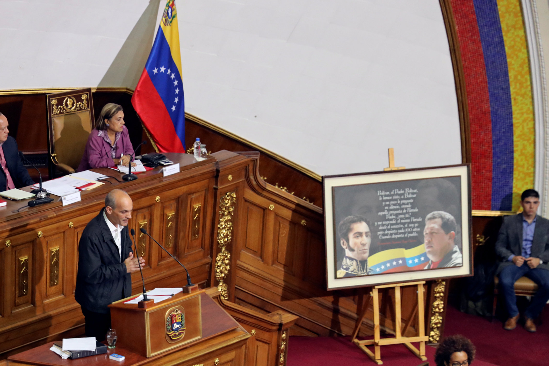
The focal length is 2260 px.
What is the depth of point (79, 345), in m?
12.336
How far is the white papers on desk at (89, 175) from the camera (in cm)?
1494.5
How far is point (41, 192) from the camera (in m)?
13.937
